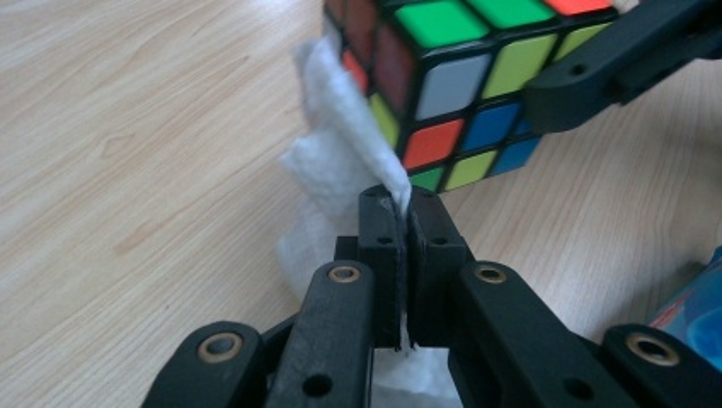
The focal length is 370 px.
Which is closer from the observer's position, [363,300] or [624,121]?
[363,300]

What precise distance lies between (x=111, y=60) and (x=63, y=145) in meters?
0.075

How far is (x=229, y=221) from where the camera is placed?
18.4cm

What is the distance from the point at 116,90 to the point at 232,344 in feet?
0.771

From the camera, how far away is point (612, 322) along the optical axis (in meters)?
0.169

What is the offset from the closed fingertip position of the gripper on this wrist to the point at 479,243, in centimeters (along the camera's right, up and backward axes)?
(5.0, -1.2, -7.3)

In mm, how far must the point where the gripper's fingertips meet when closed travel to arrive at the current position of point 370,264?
38

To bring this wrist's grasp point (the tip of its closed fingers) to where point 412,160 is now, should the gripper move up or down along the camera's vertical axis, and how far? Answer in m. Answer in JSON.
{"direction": "up", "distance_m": 0.019}

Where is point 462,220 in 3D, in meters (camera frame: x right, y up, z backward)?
(0.053, -0.008, -0.193)

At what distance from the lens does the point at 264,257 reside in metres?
0.176

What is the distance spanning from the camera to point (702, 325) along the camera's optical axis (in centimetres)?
11.6

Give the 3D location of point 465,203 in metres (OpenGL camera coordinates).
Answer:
(0.056, 0.001, -0.199)

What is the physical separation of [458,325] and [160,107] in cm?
22.2

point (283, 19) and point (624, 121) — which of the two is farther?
point (283, 19)

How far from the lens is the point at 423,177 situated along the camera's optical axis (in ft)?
0.313

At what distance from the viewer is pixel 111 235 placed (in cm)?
17.7

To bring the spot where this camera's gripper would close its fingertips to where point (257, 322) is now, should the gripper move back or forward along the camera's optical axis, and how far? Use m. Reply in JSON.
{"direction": "forward", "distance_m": 0.046}

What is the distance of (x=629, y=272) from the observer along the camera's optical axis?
183 mm

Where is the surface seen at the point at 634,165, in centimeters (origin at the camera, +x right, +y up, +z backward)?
(16.5, 2.3, -22.2)

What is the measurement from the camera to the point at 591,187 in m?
0.210

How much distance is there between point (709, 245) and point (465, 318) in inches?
8.21

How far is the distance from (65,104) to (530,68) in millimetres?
257

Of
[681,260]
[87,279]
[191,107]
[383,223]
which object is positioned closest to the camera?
[383,223]

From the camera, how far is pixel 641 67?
0.088 meters

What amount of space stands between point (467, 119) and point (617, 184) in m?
0.171

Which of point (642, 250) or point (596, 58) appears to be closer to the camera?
point (596, 58)

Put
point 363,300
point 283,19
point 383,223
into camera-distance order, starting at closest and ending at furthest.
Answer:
point 363,300 → point 383,223 → point 283,19
